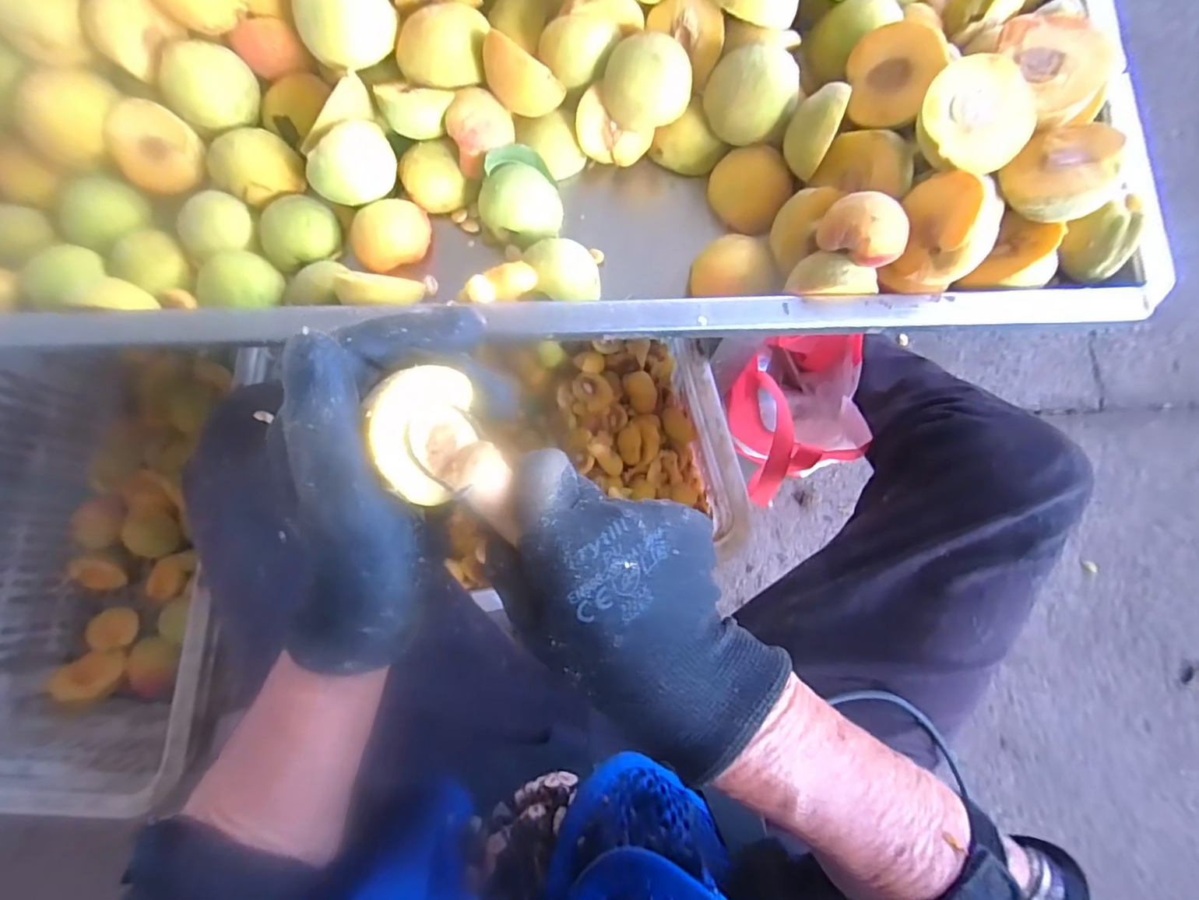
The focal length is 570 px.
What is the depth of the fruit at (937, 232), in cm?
36.2
